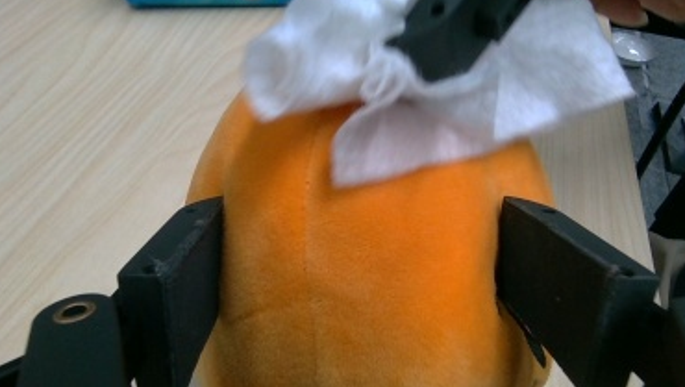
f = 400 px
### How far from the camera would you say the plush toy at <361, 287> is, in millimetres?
73 millimetres

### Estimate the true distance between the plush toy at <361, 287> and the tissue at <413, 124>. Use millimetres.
37 millimetres

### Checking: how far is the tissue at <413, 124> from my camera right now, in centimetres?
8.8 centimetres

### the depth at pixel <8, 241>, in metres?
0.181 metres

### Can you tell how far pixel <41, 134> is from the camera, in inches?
8.7 inches

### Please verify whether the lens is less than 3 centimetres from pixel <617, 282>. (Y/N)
N

